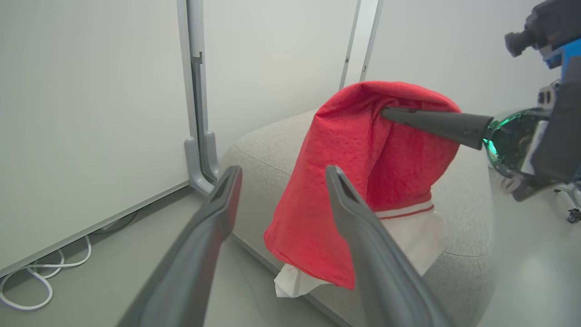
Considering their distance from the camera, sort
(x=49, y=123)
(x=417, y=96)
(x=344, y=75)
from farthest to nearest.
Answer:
(x=344, y=75), (x=49, y=123), (x=417, y=96)

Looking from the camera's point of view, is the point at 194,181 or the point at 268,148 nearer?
the point at 268,148

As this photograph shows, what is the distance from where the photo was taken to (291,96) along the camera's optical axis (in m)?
1.10

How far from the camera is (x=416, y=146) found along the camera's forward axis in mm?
195

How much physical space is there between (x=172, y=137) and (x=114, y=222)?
0.33 m

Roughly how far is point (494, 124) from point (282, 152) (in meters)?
0.35

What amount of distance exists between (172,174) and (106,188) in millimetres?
184

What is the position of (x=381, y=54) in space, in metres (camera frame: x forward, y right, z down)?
(1.266, 0.521, -0.596)

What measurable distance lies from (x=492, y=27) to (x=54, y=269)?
172.7cm

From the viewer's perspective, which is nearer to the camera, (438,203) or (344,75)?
(438,203)

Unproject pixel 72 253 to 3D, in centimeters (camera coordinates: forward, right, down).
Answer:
(56.7, -59.6, 26.4)

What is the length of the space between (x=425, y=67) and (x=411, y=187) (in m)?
1.20

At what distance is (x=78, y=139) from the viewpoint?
19.01 inches

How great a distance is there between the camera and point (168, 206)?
768 mm

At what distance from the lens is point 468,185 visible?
0.40 meters

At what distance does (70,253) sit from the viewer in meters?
0.57

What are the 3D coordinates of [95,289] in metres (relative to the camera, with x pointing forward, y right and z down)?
(0.498, -0.468, 0.318)

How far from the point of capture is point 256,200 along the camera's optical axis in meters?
0.45

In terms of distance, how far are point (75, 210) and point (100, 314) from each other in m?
0.26

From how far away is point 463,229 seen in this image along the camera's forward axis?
1.029 feet

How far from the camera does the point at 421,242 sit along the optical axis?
206 millimetres

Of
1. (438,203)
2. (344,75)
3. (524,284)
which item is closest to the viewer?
(438,203)

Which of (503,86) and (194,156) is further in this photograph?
(503,86)
